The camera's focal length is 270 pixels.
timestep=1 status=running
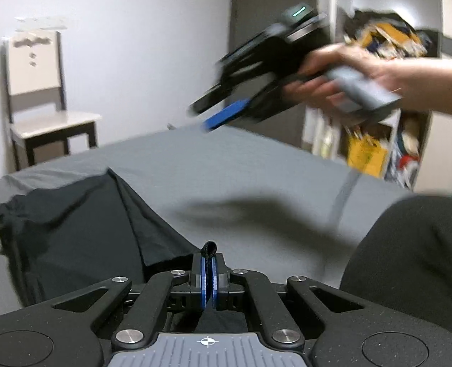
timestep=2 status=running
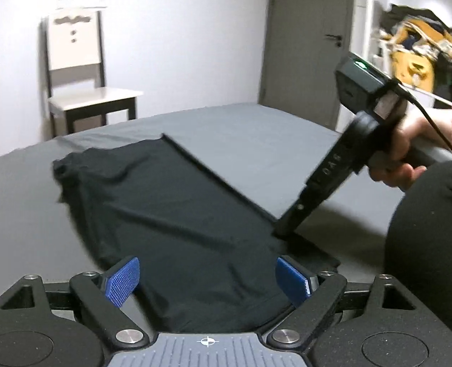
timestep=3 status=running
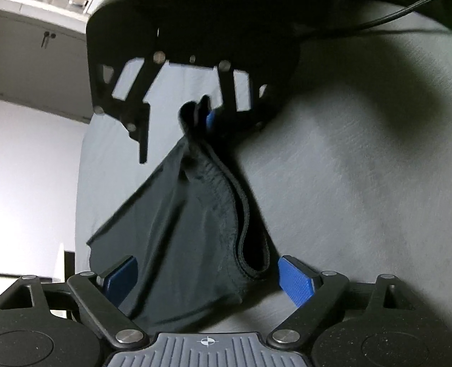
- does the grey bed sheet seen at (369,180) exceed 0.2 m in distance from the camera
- Nope
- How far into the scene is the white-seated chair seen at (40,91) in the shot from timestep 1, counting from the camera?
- About 1.20 m
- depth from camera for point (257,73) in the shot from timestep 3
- About 0.14 m
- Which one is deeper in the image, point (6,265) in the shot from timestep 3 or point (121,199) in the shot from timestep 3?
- Point (6,265) in the shot from timestep 3
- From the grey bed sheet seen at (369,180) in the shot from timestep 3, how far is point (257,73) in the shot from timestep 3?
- About 0.08 m
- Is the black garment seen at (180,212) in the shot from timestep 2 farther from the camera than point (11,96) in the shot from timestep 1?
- Nope
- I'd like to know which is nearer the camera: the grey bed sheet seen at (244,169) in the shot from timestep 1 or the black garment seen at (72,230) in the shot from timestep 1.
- The black garment
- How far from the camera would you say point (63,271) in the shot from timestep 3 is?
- About 0.99 m
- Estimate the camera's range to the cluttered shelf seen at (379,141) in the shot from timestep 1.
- About 2.35 m
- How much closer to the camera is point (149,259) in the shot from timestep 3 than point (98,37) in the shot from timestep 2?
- 1.01 m
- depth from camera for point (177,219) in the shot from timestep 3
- About 0.24 m
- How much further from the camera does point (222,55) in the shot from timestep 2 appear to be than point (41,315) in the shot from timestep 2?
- About 2.11 m
